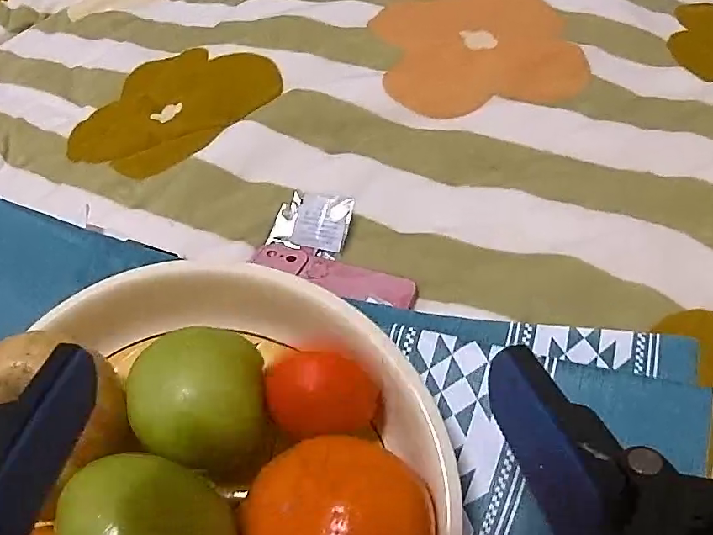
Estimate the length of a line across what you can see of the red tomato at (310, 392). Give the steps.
True size ~ 3.8 cm
Edge pixels: (265, 397), (378, 387)
Size in the image = sqrt((378 - 265)**2 + (397 - 387)**2) = 113 px
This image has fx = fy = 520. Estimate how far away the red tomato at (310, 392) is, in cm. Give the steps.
Distance from the camera = focal length * true size / size in the image = 520 * 3.8 / 113 = 17.5 cm
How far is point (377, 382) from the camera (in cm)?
17.1
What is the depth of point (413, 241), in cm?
45.7
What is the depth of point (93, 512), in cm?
11.4
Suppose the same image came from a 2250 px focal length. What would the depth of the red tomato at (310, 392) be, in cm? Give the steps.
Distance from the camera = focal length * true size / size in the image = 2250 * 3.8 / 113 = 75.7 cm
